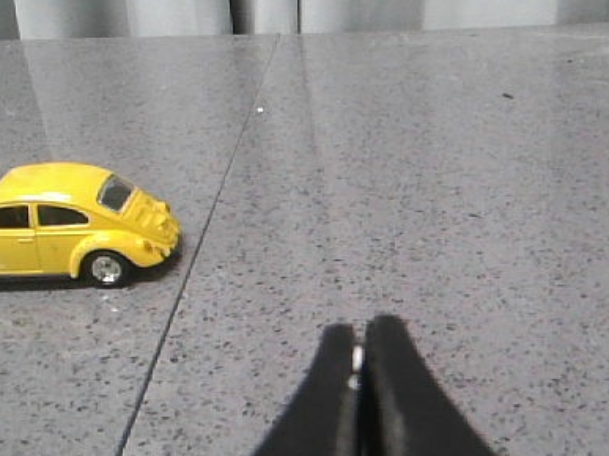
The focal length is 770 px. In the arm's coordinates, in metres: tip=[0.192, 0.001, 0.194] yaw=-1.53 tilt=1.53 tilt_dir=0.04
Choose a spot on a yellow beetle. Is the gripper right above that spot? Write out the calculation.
Yellow beetle: pixel (40, 224)
Where the gripper would land: below the image
Offset right in the image ≈ -0.133 m
Offset up in the image ≈ 0.177 m
Image right, in the arm's axes = (cos(yaw), sin(yaw)) = (cos(-1.53), sin(-1.53)) = (0.041, -0.999)
Image up, in the arm's axes = (-sin(yaw), cos(yaw)) = (0.999, 0.041)
Move = offset right × image right + offset up × image up = -0.133 × (0.041, -0.999) + 0.177 × (0.999, 0.041) = (0.171, 0.140) m
Goal = tip + move = (0.192, 0.001) + (0.171, 0.140) = (0.363, 0.141) m
Length of the move = √(0.171² + 0.140²) = 0.221 m
Lined up (within 0.02 m)? 0.221 ≥ 0.02, so no
